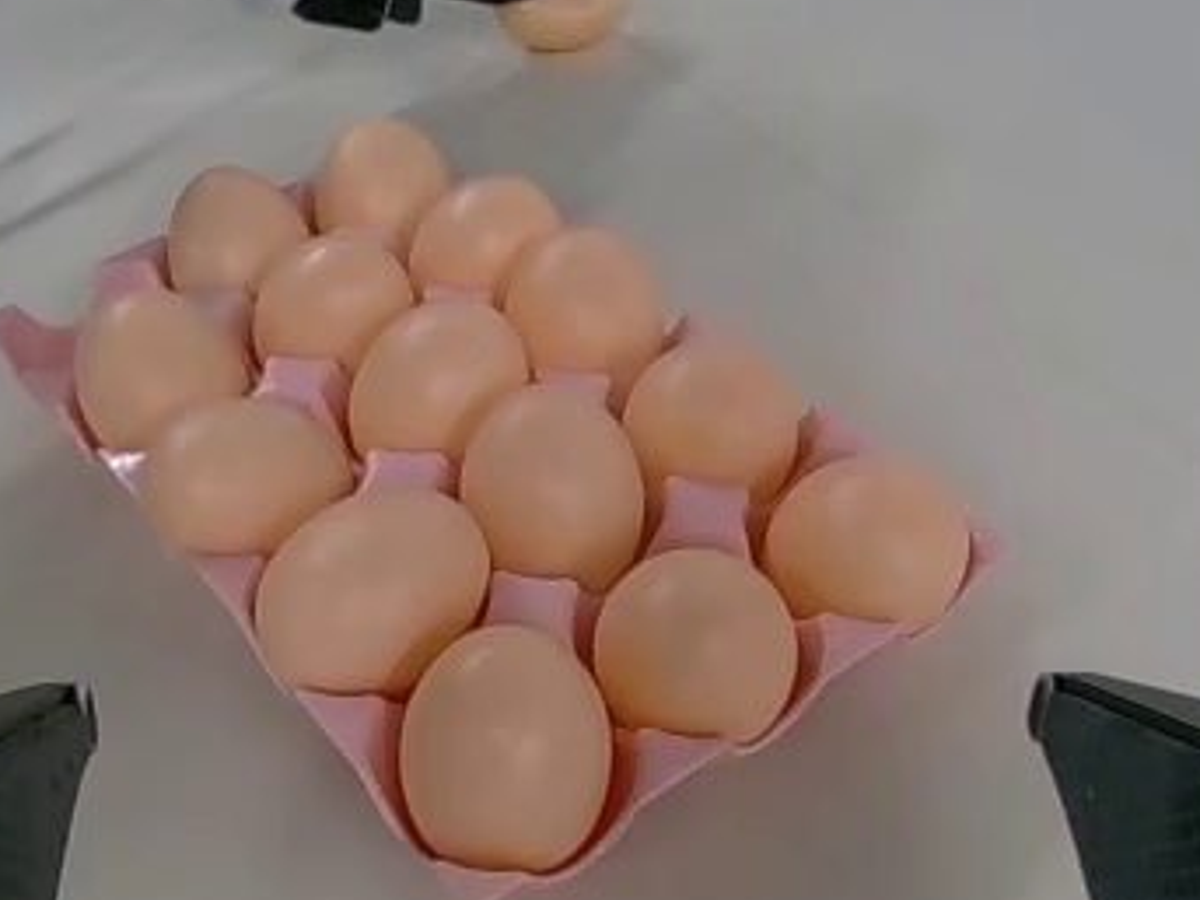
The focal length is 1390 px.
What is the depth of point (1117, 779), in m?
0.094
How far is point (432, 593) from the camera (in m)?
0.273
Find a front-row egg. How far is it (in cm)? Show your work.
Position in the image: (697, 653)
Opposite edges: (597, 633), (795, 653)
Size in pixels = sqrt((795 - 597)^2 + (653 - 633)^2) = 199 px
Physical size: about 3.8 cm
Depth = focal length * physical size / size in pixels = 1390 * 3.8 / 199 = 26.5 cm
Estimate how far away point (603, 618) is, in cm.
27.4
